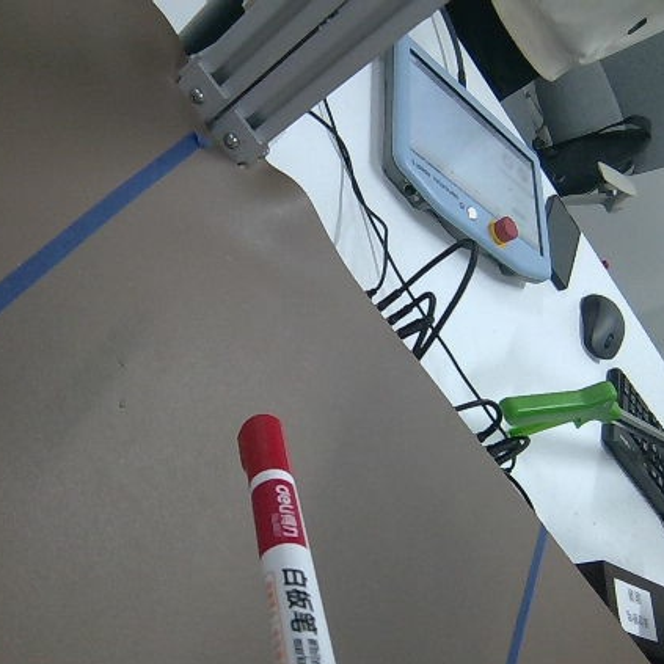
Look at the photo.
[INFO] the black mouse vs the red cap at (259,438) farther: The black mouse
[INFO] line length the red cap at (259,438) to the black mouse at (601,314): 0.95 meters
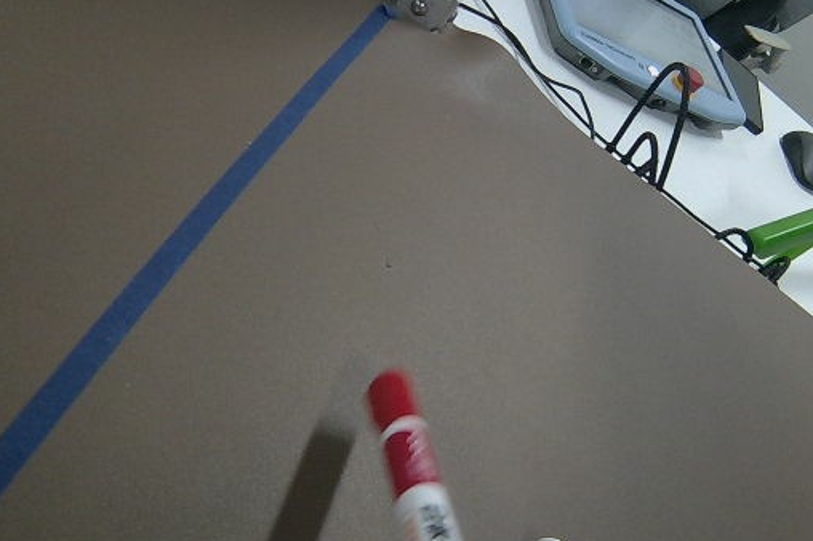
[INFO] the red cap at (389,394) vs the black mouse farther: The black mouse
[INFO] line length the black mouse at (810,157) to the red cap at (389,394): 0.94 meters
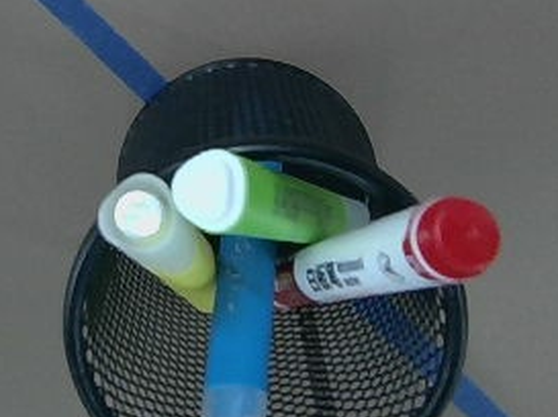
[INFO] line length the red cap at (456,236) to the green pen at (225,191): 0.04 meters
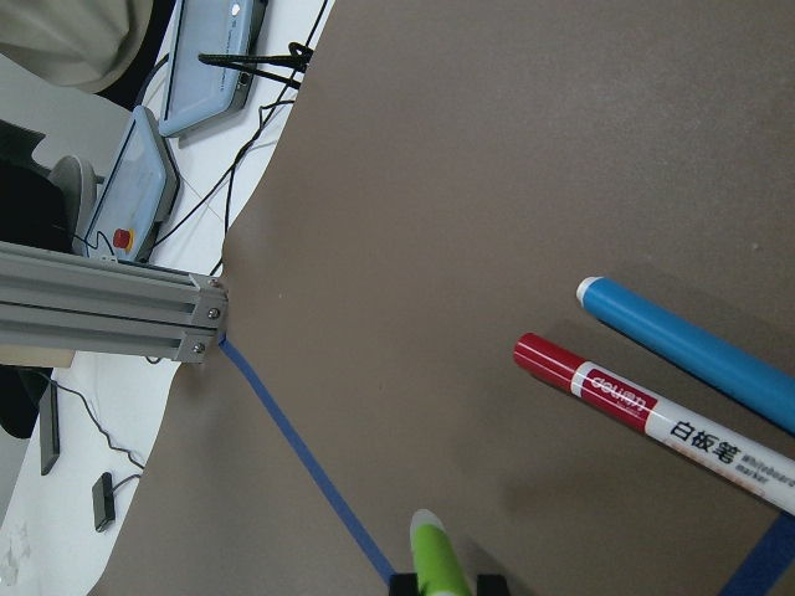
[INFO] line length the blue pen at (722,365) to the red cap at (550,363): 0.07 meters
